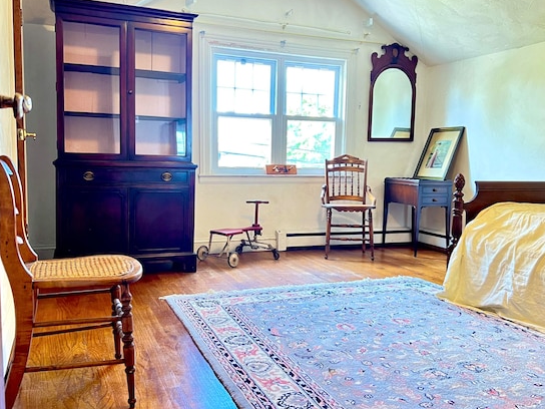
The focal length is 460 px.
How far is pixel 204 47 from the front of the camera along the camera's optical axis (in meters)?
4.39

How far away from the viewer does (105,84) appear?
12.0 ft

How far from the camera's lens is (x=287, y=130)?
15.9 ft

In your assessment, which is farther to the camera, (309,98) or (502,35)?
(309,98)

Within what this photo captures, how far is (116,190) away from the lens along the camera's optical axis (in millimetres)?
3550

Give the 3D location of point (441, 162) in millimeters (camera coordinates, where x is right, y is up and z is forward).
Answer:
(1820, 448, 4966)

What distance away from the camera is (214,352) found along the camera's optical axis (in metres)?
2.21

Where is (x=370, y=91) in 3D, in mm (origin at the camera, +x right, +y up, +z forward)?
(1069, 1233, 5048)

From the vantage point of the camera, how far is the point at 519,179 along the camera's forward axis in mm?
4198

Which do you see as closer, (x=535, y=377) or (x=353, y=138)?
(x=535, y=377)

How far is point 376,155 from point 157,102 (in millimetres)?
2507

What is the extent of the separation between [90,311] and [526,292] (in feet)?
8.32

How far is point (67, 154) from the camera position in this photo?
11.4ft

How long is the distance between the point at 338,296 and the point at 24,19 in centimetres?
327

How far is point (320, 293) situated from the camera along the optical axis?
10.6ft

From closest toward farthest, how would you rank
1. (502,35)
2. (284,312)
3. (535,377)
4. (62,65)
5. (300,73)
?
(535,377)
(284,312)
(62,65)
(502,35)
(300,73)

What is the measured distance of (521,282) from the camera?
8.61 ft

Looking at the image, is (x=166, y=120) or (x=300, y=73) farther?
(x=300, y=73)

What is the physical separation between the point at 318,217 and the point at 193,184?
169 cm

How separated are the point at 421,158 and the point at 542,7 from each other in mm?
1992

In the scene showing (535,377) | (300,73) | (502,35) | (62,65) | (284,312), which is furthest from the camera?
(300,73)

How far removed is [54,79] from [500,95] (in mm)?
4019

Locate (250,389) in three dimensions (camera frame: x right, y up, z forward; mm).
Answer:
(-85, -734, 1848)
